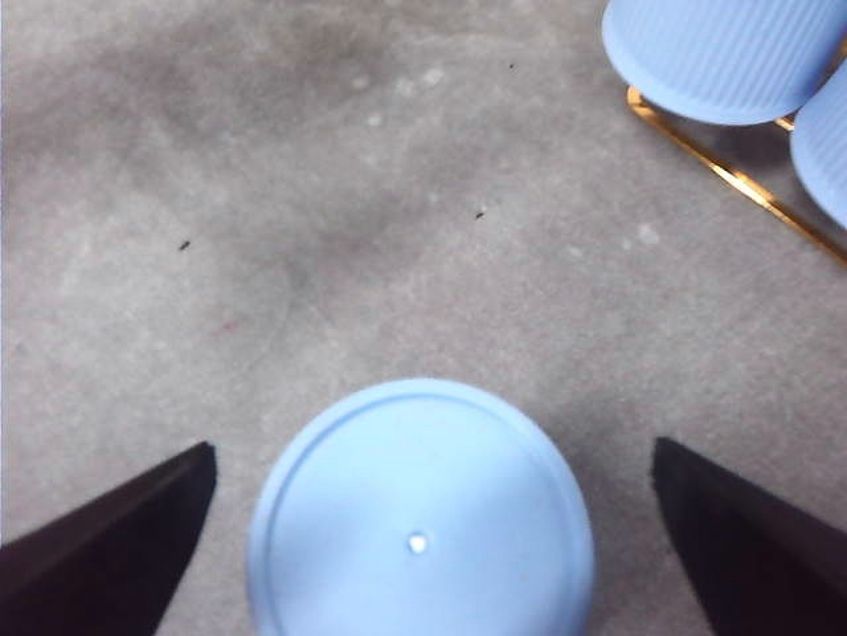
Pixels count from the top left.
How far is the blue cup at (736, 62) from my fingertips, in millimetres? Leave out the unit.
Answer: 163
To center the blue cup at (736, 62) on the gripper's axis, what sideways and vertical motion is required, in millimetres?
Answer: right: 96 / up: 78
